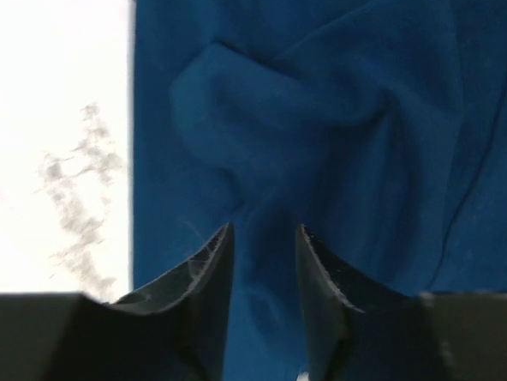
<question>Sideways adjustment for the blue cloth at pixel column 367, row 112?</question>
<answer>right by 5.0 cm</answer>
